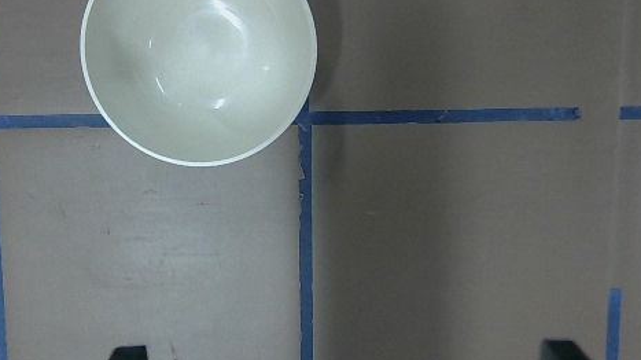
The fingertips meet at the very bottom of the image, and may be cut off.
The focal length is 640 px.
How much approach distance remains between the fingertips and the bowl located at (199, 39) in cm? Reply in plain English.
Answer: In the pointing direction, the distance still to close between the jaws and the bowl is 32.0 cm.
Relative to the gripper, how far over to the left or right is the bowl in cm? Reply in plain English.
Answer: In the left-right direction, the bowl is displaced from the claw by 8.2 cm to the left.
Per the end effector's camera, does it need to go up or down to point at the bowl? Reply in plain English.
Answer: In image space, the end effector points at the bowl after moving up.
